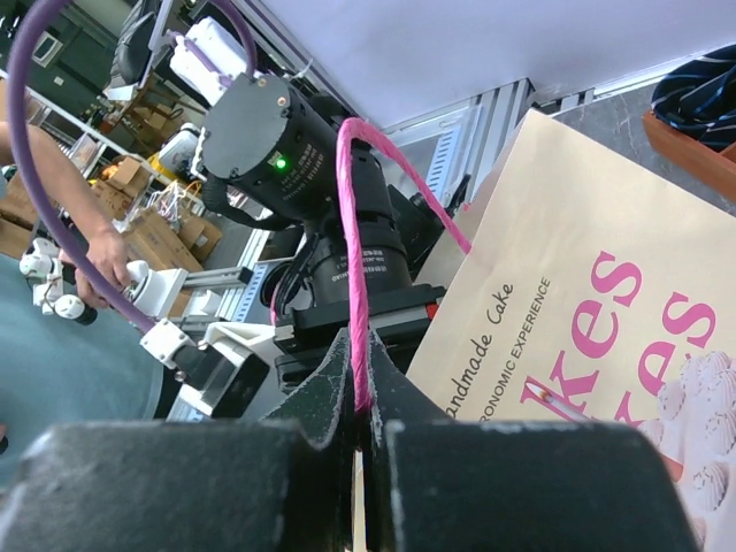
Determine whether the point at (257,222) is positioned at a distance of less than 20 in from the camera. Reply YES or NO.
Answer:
YES.
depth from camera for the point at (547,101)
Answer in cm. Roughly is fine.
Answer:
Around 61 cm.
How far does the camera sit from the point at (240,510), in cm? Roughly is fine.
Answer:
Around 3 cm.
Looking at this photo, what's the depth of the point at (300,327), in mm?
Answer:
Around 220 mm.
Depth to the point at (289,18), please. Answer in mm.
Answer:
Around 674 mm.
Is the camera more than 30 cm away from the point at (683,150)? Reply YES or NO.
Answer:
YES.
